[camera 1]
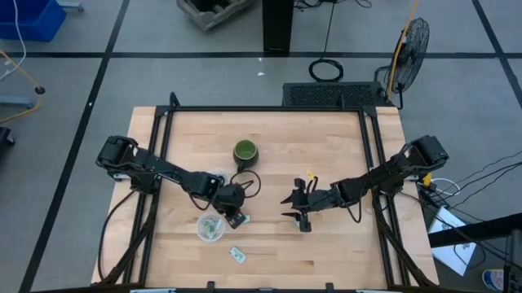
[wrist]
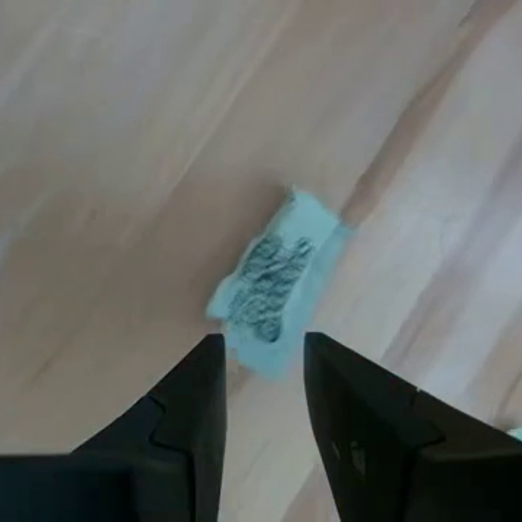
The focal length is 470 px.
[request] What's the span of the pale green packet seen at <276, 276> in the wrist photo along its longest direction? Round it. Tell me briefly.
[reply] I'd say 5 centimeters.
